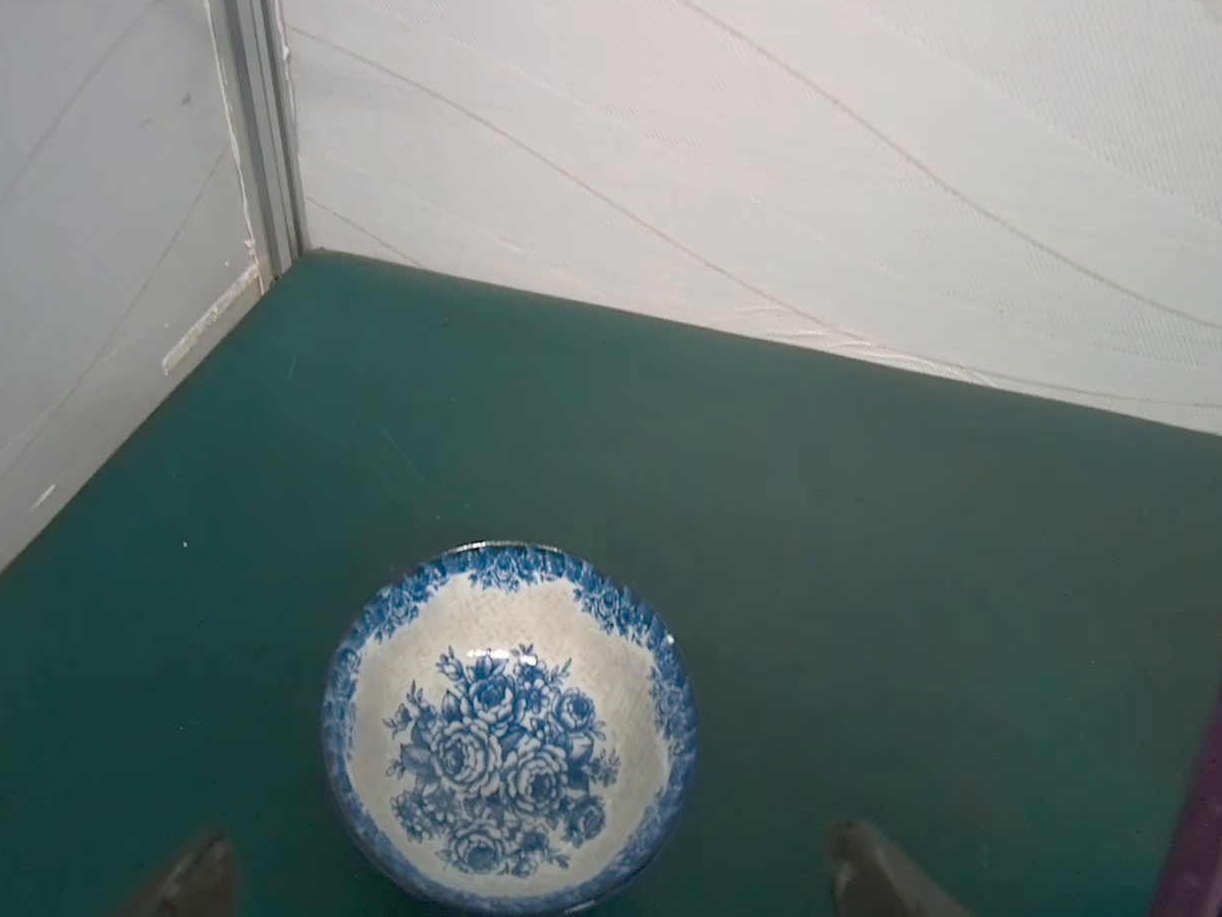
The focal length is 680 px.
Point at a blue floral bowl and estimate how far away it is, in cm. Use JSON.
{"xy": [505, 705], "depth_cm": 25.6}
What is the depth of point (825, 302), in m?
0.450
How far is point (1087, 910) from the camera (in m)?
0.234
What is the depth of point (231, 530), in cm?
31.7
